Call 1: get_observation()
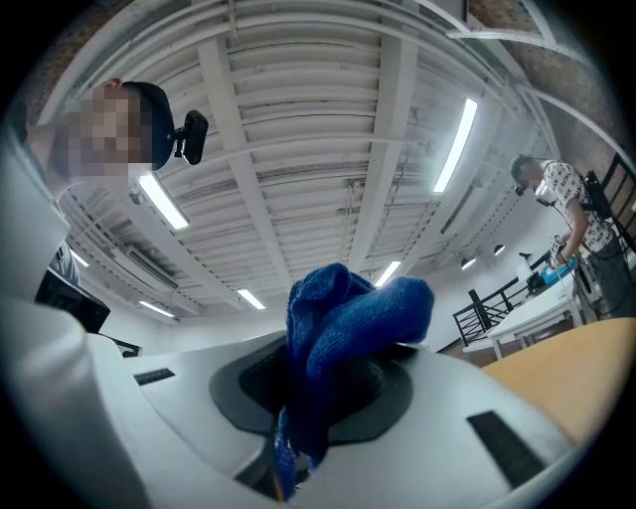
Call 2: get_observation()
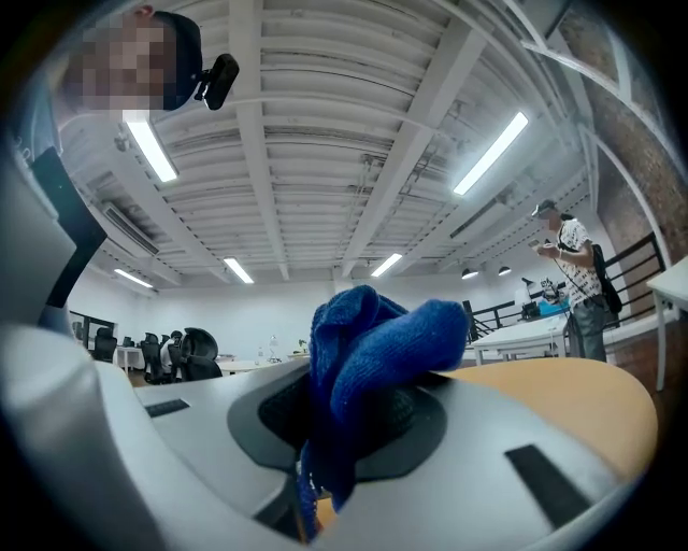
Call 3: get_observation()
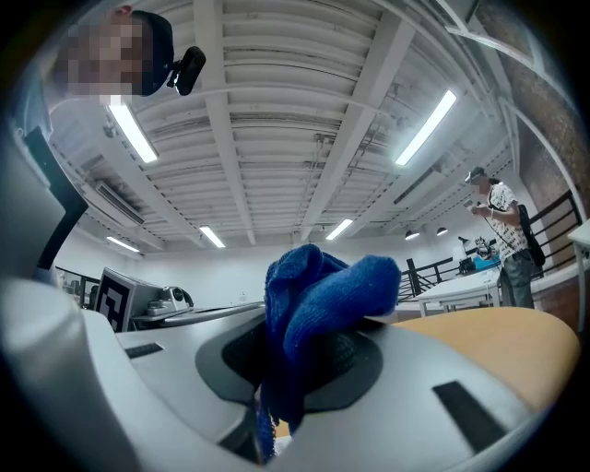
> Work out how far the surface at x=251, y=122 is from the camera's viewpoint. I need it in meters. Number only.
1.38
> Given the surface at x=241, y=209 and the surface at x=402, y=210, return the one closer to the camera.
surface at x=241, y=209
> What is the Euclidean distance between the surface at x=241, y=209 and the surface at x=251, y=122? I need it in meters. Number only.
1.65
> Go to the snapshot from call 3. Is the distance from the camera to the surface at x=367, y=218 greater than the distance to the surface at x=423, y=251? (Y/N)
N
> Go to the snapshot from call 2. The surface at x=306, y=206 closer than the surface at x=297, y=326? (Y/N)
Y
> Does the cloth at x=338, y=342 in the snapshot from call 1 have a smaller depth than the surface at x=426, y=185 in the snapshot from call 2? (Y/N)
Y
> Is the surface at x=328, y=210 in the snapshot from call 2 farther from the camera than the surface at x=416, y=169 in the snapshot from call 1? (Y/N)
Y
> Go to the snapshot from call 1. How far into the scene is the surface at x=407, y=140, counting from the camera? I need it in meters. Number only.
1.22
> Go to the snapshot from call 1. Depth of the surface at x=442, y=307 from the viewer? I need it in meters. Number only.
3.67
